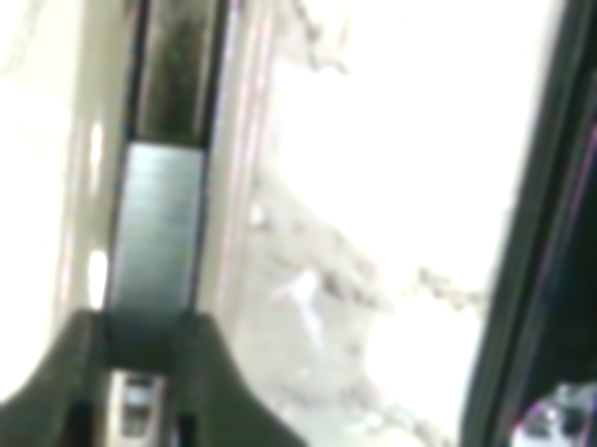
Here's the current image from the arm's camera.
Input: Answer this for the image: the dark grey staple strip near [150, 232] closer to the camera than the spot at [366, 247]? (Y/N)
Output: Y
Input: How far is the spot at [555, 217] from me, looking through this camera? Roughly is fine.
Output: 18 centimetres
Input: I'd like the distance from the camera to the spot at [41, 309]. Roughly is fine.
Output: 18 centimetres
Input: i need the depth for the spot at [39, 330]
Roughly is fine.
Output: 19 centimetres
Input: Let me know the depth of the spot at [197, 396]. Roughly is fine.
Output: 10 centimetres
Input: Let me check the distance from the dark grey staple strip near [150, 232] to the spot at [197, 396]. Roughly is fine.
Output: 4 centimetres
